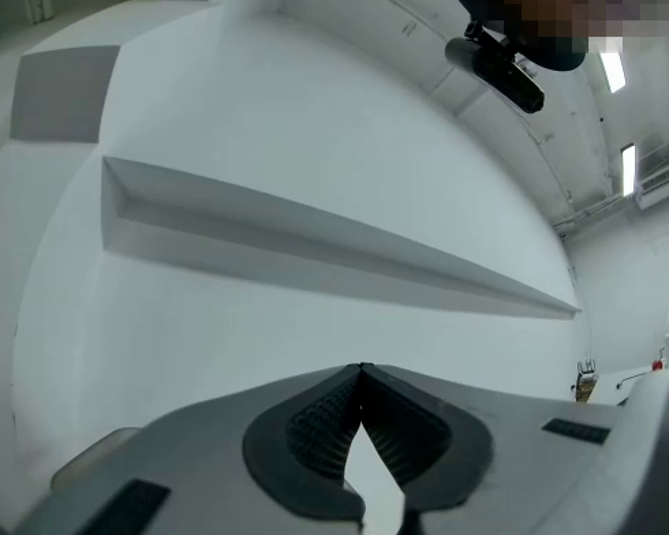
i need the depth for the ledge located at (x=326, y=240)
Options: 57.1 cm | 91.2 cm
57.1 cm
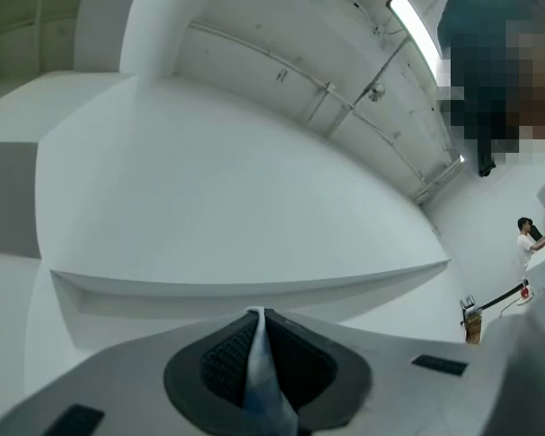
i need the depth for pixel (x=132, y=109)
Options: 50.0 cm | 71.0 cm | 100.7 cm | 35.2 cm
50.0 cm
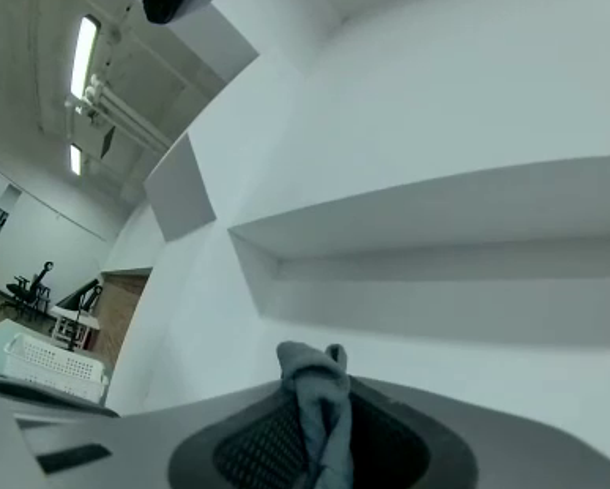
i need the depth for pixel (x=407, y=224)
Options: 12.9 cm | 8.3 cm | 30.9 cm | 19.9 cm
30.9 cm
